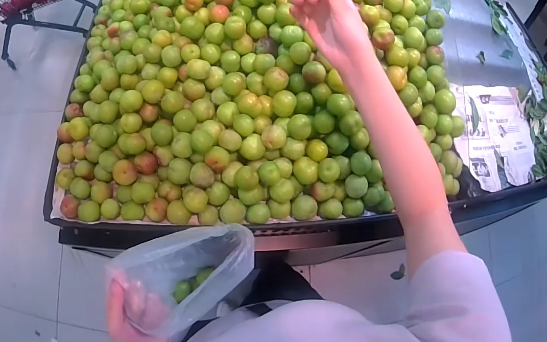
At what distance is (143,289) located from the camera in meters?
0.289

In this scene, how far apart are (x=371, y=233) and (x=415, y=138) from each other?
0.344m

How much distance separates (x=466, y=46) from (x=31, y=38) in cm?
238.7

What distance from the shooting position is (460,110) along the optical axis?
608mm

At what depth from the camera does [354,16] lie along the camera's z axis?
0.312m

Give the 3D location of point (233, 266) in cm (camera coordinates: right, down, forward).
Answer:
(-5.4, 14.0, 44.5)

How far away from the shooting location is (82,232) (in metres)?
0.525

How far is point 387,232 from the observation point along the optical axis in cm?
65.4

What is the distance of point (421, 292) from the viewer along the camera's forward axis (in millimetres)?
267

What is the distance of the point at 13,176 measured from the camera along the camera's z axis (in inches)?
48.03

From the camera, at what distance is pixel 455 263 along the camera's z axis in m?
0.257

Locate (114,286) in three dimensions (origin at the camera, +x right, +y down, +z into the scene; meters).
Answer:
(-0.152, 0.122, 0.274)

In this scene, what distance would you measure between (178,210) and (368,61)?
1.161 feet

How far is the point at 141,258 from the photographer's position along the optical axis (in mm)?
313

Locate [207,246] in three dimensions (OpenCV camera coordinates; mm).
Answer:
(-100, 120, 479)
